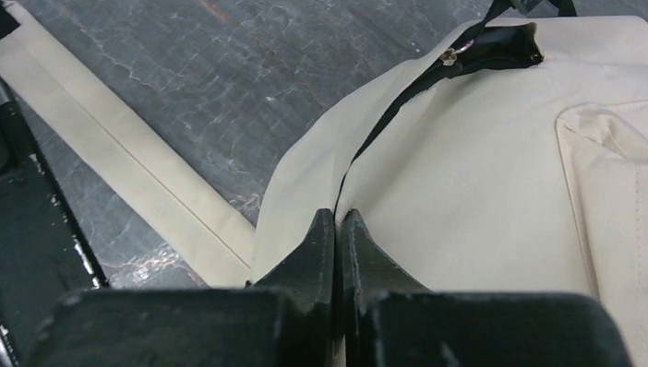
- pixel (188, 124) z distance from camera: 31 centimetres
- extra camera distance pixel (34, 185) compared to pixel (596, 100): 5 centimetres
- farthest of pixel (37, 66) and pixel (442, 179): pixel (37, 66)
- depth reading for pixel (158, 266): 28 centimetres
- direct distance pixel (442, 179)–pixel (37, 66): 31 centimetres
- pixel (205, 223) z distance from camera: 29 centimetres
